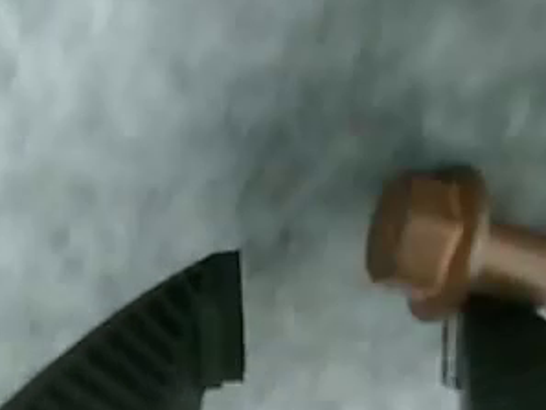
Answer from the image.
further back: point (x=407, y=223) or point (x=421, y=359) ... point (x=421, y=359)
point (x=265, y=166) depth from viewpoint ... 12 centimetres
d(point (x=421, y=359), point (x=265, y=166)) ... 4 centimetres
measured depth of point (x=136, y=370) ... 10 centimetres
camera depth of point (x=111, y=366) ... 10 centimetres
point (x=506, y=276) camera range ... 11 centimetres
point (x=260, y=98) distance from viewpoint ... 11 centimetres
